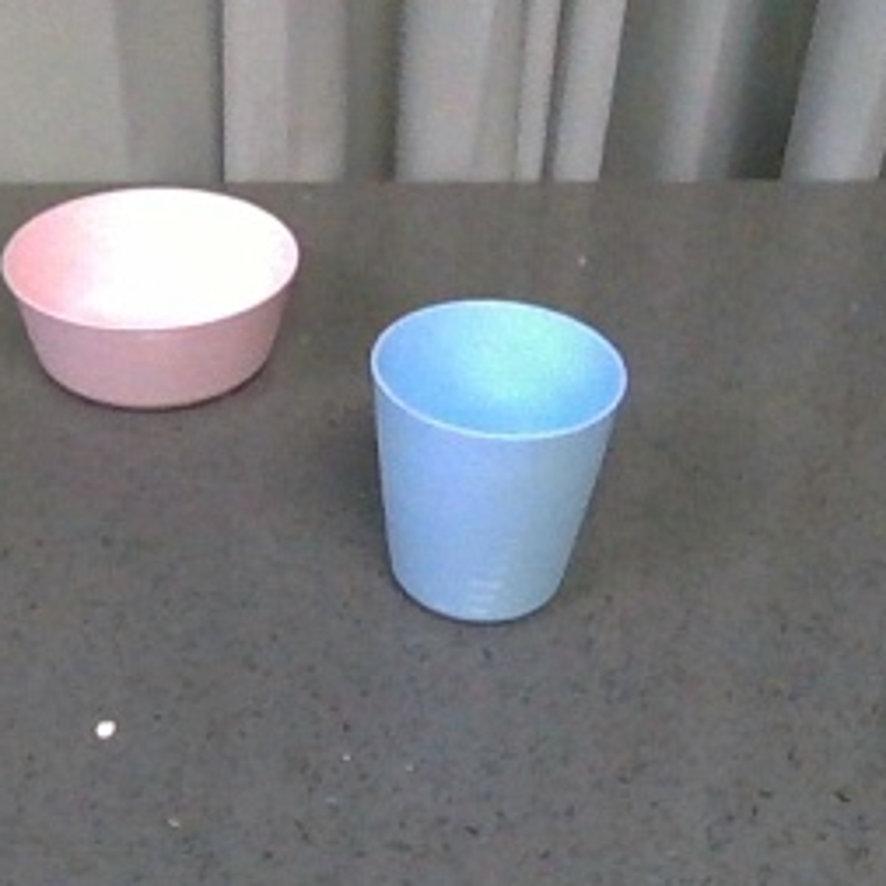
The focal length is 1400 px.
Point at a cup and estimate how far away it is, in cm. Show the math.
Pixel: (499, 393)
Edge pixels: (499, 302), (499, 621)
Size in the image = 621 - 302 = 319 px
True size: about 10.6 cm
Depth = focal length * true size / size in the image = 1400 * 10.6 / 319 = 46.5 cm
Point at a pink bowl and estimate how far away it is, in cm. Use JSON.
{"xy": [148, 288], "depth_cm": 63.9}
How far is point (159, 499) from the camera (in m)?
0.519
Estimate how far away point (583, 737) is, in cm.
41.6
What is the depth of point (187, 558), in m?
0.488
